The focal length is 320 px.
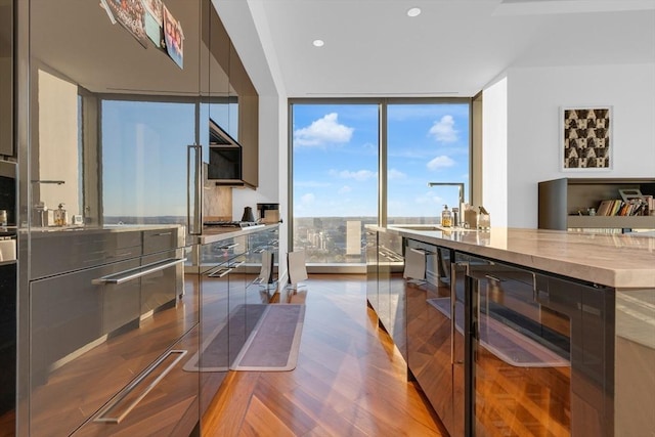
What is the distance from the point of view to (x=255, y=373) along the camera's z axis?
1.96m

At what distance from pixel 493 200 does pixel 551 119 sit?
4.18 feet

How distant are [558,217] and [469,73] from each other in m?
2.22

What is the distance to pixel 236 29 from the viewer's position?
106 inches

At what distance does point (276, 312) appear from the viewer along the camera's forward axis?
3.13 meters

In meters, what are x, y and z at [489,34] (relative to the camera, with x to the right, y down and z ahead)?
(1.79, -2.03, 3.47)

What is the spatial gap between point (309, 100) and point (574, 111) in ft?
12.4

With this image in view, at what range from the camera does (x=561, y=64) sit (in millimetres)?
4211

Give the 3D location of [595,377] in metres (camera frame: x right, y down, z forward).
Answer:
(0.52, 0.31, 0.61)

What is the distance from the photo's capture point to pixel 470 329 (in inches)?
43.0

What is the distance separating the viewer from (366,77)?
14.6 ft

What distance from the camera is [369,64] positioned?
13.5 feet

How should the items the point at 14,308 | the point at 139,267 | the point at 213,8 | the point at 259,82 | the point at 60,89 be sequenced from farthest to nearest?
1. the point at 259,82
2. the point at 213,8
3. the point at 139,267
4. the point at 60,89
5. the point at 14,308

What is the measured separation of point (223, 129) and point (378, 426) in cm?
226

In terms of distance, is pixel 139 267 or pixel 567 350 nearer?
pixel 567 350

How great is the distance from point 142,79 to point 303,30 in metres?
2.86

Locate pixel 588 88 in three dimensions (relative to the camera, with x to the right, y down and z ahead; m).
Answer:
(3.52, -1.75, 4.24)

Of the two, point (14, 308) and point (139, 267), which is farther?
point (139, 267)

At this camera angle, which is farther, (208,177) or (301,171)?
(301,171)

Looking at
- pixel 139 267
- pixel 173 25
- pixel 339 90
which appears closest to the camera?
pixel 139 267

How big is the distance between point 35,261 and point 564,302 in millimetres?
1095

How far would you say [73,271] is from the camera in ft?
2.39

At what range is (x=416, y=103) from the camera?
17.2 ft
